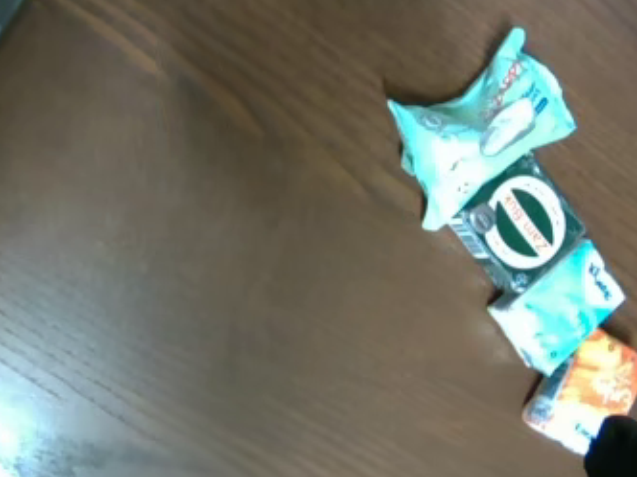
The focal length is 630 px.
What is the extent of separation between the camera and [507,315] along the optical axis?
389mm

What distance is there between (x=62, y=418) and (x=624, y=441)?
31.1 centimetres

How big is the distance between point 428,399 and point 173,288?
0.172 meters

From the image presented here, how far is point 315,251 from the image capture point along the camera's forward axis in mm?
370

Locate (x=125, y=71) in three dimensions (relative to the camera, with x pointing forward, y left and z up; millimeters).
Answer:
(337, 107, 92)

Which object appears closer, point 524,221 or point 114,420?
point 114,420

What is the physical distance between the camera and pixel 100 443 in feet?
1.101

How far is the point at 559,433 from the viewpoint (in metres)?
0.397

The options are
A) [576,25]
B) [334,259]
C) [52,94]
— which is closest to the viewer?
[52,94]

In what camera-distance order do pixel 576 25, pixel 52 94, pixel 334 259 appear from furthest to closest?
1. pixel 576 25
2. pixel 334 259
3. pixel 52 94

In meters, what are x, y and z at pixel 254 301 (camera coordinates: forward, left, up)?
(0.360, 0.038, -0.036)

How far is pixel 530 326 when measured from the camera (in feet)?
1.270

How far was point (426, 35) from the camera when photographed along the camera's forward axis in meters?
0.390

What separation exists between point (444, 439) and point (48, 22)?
1.108ft

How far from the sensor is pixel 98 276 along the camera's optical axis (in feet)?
1.097

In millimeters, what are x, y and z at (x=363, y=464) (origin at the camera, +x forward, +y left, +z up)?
(381, -27, -137)

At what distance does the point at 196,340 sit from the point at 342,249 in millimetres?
100

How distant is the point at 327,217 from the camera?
37.2 cm

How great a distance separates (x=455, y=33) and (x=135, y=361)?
27.8 centimetres

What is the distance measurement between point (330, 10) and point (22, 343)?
25.8 cm

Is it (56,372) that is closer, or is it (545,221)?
(56,372)

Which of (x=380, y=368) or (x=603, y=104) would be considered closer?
(x=380, y=368)

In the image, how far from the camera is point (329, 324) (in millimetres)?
373
